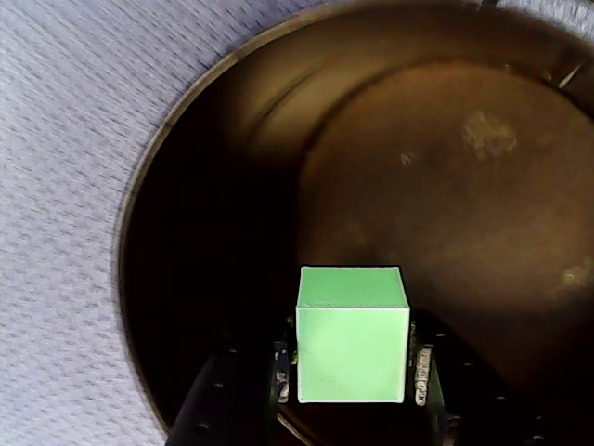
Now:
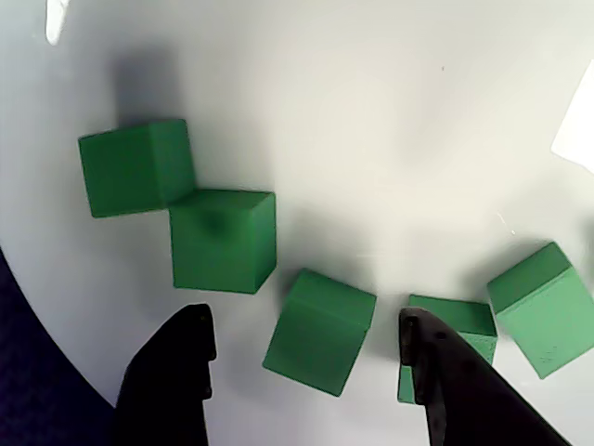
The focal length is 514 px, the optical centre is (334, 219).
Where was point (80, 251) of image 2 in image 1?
out of view
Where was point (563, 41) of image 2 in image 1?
out of view
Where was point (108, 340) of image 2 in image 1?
out of view
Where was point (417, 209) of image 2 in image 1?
out of view
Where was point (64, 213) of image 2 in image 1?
out of view
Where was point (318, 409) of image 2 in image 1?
out of view
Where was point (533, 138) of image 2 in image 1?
out of view
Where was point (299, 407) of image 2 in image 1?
out of view
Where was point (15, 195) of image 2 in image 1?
out of view
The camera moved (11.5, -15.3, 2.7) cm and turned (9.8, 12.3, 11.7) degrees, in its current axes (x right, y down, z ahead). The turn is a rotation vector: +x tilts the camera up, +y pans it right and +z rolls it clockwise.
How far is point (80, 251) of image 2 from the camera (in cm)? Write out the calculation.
Match in image 1: out of view, so can't triangulate
Estimated depth ≈ 14.1 cm
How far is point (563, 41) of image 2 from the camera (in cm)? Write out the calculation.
Match in image 1: out of view, so can't triangulate
Estimated depth ≈ 11.4 cm
